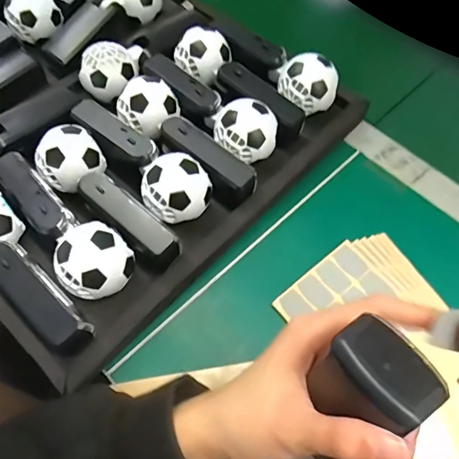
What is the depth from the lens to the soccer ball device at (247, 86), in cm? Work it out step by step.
Edge pixels: (183, 36), (301, 131)
Real size parallel to the image plane: about 16.5 cm
Size in the image = sqrt((301 - 183)^2 + (131 - 36)^2) = 151 px
Focal length: about 420 px
Distance from the camera = focal length * real size / size in the image = 420 * 16.5 / 151 = 45.9 cm
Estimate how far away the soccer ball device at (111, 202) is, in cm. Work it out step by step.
Edge pixels: (47, 131), (164, 269)
Real size parallel to the image plane: about 16.6 cm
Size in the image = sqrt((164 - 47)^2 + (269 - 131)^2) = 181 px
Distance from the camera = focal length * real size / size in the image = 420 * 16.6 / 181 = 38.5 cm
